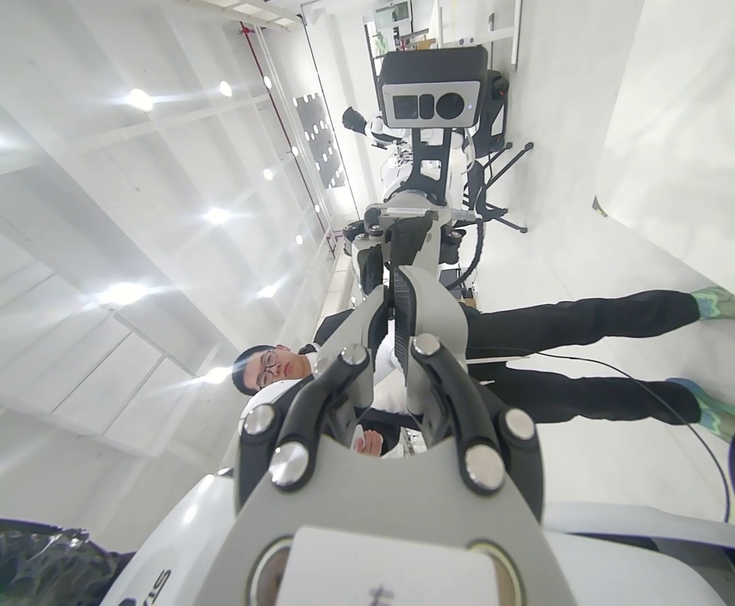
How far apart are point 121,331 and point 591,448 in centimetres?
424.8

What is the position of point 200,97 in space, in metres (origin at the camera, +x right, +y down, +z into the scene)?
(-2.684, -2.633, 3.633)

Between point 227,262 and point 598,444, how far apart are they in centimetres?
446.5

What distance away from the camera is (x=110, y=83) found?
269.9cm

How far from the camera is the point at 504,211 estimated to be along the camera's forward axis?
2.391 meters

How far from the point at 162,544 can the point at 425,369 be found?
16.75 inches

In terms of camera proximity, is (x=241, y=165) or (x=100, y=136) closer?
(x=100, y=136)

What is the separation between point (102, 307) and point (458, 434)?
3824 millimetres

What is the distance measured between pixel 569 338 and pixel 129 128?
438.7cm

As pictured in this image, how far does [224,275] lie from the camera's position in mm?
3705

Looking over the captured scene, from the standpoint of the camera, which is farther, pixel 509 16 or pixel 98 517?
pixel 98 517

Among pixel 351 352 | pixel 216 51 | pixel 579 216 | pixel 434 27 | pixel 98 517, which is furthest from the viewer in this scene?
pixel 216 51

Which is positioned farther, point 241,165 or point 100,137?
point 241,165

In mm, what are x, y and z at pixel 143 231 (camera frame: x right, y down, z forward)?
(-2724, -575, 2842)

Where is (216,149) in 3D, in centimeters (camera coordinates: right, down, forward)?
(-255.2, -198.1, 378.2)

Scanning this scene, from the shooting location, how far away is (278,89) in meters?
5.104

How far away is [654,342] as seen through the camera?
42.91 inches

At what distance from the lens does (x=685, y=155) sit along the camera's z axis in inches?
9.07

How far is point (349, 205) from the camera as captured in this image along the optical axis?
649.1cm

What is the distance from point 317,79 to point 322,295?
453.9 centimetres

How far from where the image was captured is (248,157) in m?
4.327

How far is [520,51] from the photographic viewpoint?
1.919m

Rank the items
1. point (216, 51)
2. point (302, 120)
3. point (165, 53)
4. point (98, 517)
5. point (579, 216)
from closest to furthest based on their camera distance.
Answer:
point (579, 216), point (98, 517), point (165, 53), point (216, 51), point (302, 120)
